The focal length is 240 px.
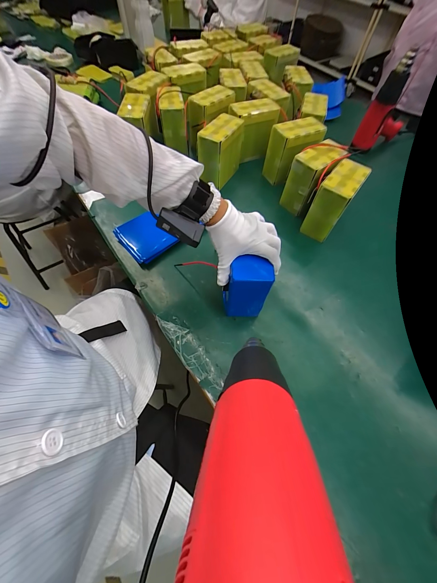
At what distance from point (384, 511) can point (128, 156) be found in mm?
624

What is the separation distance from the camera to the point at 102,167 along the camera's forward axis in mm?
275

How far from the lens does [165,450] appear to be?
1.373ft

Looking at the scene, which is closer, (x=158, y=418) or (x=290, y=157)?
(x=158, y=418)

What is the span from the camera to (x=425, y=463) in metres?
0.392

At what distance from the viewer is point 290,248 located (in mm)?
622

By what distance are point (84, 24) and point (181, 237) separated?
169.6 cm

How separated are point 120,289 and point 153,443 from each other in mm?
344

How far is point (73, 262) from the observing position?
111.2 centimetres

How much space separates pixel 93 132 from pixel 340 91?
3.929 feet

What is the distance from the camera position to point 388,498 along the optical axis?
0.366 metres

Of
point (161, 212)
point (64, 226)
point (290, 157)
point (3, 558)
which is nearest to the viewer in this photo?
point (3, 558)

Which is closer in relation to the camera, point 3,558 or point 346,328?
point 3,558

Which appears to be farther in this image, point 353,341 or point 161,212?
point 353,341

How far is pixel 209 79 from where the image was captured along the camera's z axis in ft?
2.836

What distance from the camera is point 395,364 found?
48.8 cm

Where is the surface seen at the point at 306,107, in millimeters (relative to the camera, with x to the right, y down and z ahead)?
(269, -560, 718)

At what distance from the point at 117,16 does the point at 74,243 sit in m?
1.224

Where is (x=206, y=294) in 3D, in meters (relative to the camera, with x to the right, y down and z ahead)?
(-0.027, 0.006, 0.541)

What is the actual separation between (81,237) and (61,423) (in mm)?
1099

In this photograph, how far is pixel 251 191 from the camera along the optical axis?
76.3cm

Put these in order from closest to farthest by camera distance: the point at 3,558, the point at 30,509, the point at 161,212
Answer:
the point at 3,558 → the point at 30,509 → the point at 161,212

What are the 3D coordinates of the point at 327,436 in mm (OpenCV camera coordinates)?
(186, 248, 405)
